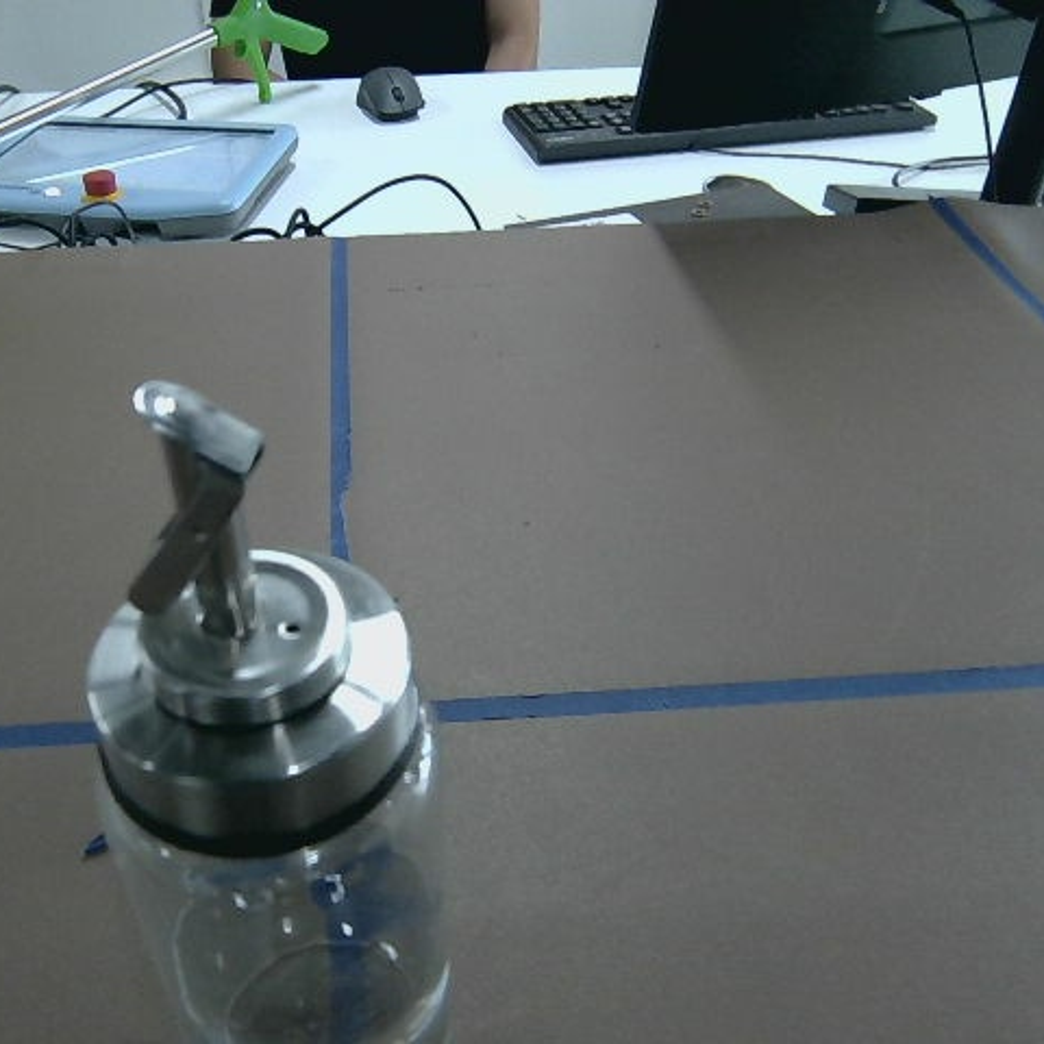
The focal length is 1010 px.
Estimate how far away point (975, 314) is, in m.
0.569
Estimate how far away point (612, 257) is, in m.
0.635
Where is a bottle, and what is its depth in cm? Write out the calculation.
Position in the image: (268, 792)
Opposite edges: (93, 721), (426, 707)
Size in pixels = sqrt((426 - 93)**2 + (721 - 707)**2) = 333 px
Real size ~ 5.2 cm
Distance = focal length * real size / size in pixels = 1010 * 5.2 / 333 = 15.8 cm
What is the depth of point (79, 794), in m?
0.335
